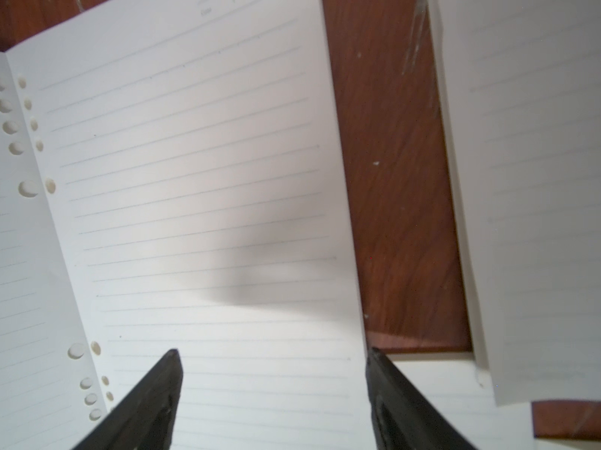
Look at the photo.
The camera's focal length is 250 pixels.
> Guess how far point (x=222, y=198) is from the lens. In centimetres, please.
Maybe 10.7 centimetres.
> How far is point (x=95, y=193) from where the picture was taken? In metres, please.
Roughly 0.118 metres from the viewpoint.
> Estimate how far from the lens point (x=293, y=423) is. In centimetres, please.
Approximately 12.5 centimetres.
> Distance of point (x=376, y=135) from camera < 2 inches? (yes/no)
No
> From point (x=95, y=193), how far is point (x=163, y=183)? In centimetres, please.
About 4.1 centimetres apart.
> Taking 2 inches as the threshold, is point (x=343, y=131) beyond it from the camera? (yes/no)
Yes
